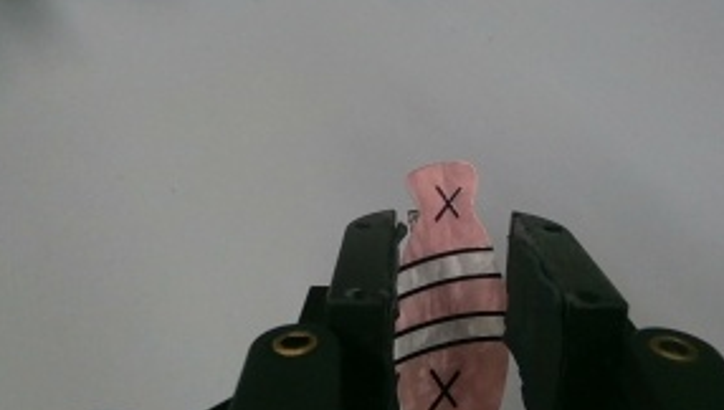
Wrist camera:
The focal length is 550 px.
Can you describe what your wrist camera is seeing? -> A flat pink shape with pale bands, black lines and X marks sits between two dark gripper jaws over a plain grey surface.
Which is at a greater distance from the camera, the surface at column 429, row 299 or the surface at column 565, row 82? -> The surface at column 565, row 82
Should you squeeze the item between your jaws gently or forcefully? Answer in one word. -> Gently
how far away is the surface at column 603, row 92 from the camera in this shot -> 19.3 cm
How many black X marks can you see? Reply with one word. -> Two
From the camera's viewpoint, is the surface at column 340, row 64 closer in than the surface at column 340, row 312? True or false? -> False
i need the depth for the point at column 444, row 292 -> 9.1 cm
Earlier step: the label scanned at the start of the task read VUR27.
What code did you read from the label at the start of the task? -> It was VUR27
